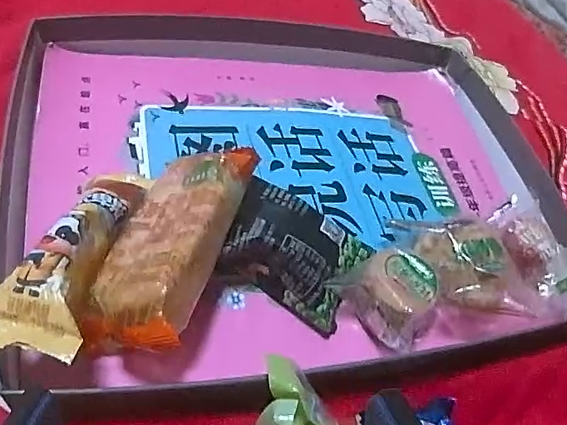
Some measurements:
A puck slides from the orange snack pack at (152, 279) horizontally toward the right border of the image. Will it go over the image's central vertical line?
yes
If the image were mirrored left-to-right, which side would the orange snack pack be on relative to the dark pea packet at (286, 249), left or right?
right
